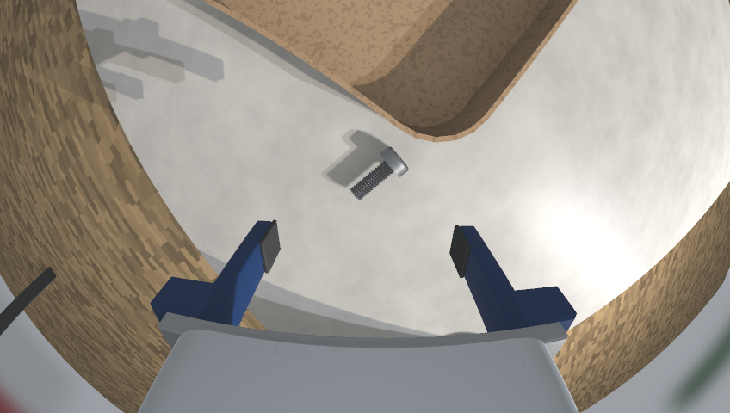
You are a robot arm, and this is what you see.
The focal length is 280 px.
the surface at <83, 200> depth: 89.6 centimeters
point-to-point distance the bolt near <380, 173>–the surface at <584, 229>: 24.6 centimeters
the bolt near <380, 173> depth from viewpoint: 20.2 centimeters
more distant: the surface at <527, 254> or the surface at <362, 188>: The surface at <527, 254>
